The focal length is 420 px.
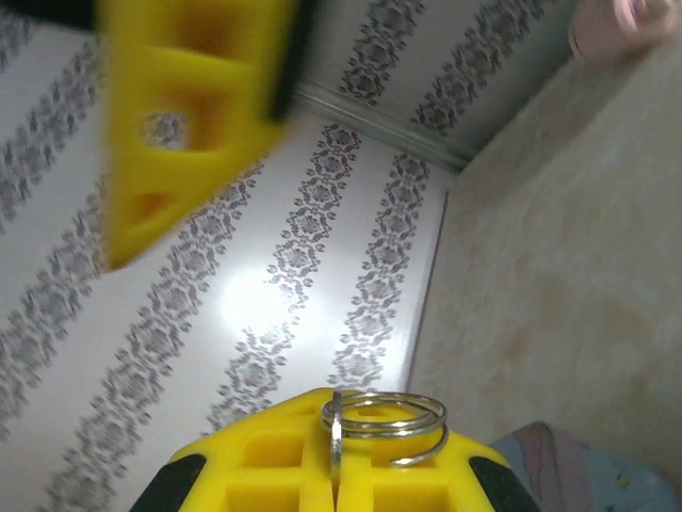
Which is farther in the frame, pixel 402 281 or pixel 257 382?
pixel 402 281

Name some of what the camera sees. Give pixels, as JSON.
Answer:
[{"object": "key ring", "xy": [384, 418]}]

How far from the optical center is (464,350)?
1.509ft

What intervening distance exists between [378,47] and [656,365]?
0.54 meters

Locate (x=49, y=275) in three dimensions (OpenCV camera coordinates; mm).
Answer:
(-362, 25, 522)

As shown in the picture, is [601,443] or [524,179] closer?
[601,443]

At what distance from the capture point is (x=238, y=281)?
1.918ft

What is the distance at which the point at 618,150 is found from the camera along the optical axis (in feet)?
1.11

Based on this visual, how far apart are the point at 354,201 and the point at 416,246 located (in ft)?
0.41

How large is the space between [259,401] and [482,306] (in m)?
0.30

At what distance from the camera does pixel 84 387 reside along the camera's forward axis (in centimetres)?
48.9

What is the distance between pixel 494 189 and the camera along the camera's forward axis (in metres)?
0.54

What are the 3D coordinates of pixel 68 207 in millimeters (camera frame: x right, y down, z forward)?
(-359, -65, 554)

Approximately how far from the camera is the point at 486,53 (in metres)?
0.58

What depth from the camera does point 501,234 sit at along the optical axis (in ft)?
1.57

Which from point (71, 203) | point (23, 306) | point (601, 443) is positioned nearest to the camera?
point (601, 443)

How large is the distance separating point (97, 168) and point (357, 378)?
463mm

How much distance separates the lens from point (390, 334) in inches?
24.05
